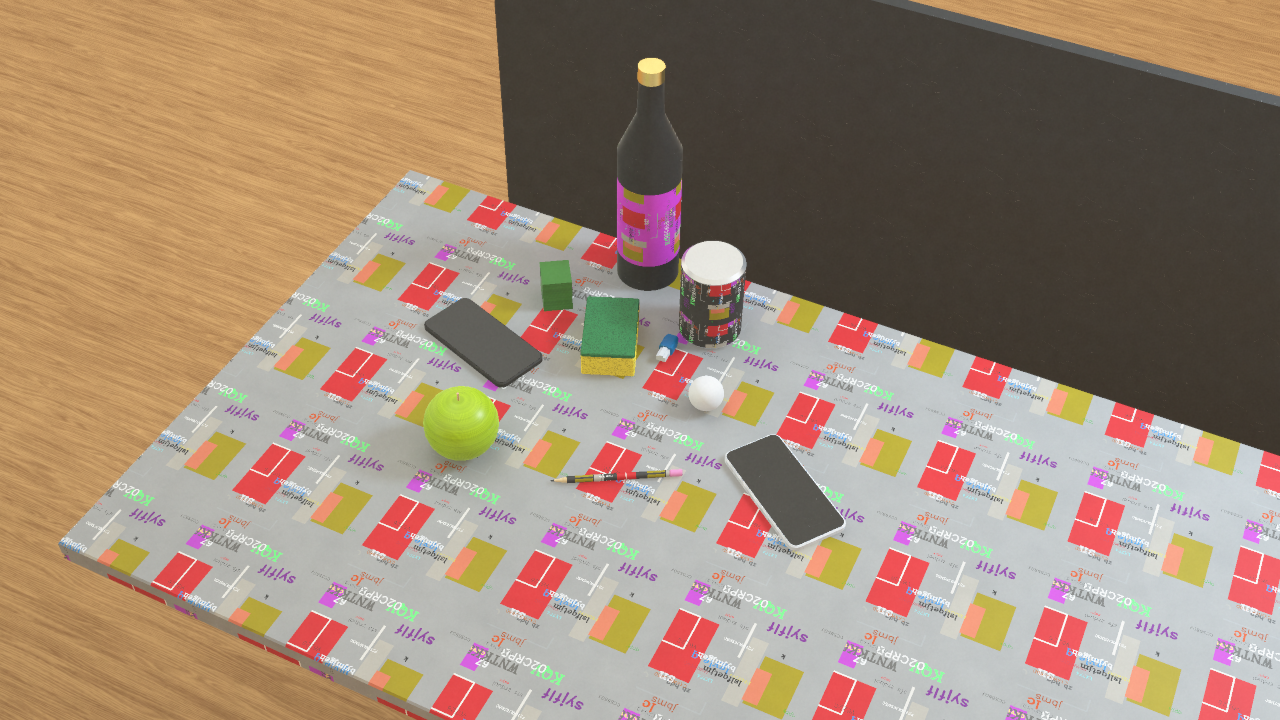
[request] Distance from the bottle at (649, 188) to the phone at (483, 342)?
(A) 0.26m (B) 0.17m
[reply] (A) 0.26m
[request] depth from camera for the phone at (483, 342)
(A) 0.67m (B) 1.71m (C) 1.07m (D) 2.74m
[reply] (B) 1.71m
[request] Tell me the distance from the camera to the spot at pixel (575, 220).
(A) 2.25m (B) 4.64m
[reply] (A) 2.25m
